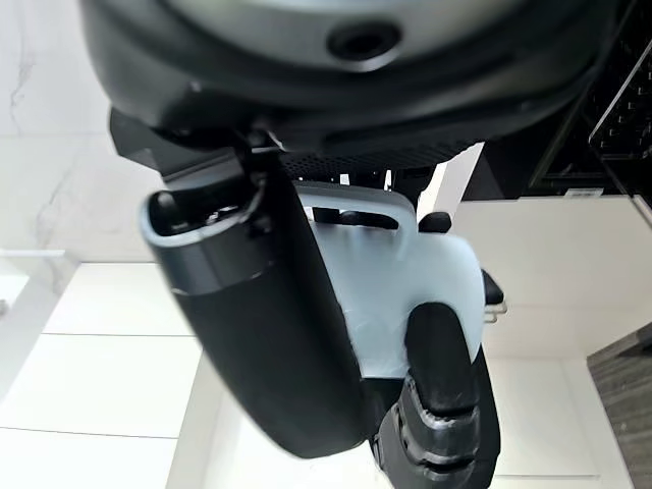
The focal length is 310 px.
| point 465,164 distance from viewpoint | 438 millimeters |
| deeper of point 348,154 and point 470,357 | point 470,357 |
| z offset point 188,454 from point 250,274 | 977 millimeters |
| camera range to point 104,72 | 48 millimeters |
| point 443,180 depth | 463 millimeters |
